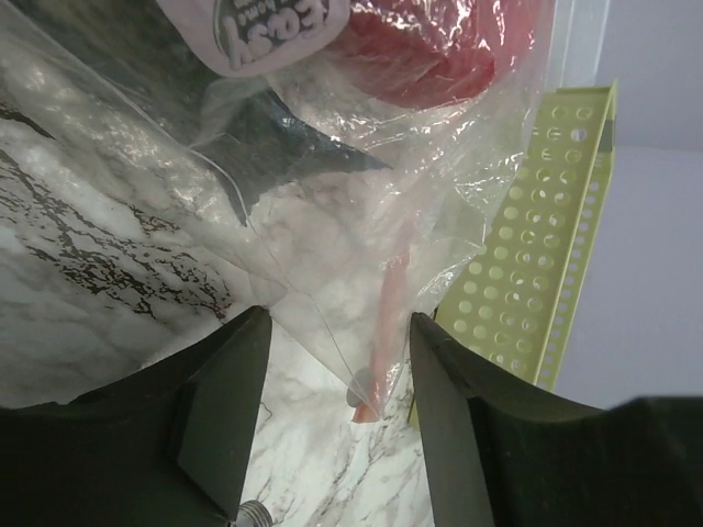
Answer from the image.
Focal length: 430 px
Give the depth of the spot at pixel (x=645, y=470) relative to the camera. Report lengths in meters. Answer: 0.031 meters
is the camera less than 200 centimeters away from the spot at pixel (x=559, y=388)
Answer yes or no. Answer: yes
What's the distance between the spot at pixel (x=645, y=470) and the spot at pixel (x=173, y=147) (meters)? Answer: 0.128 meters
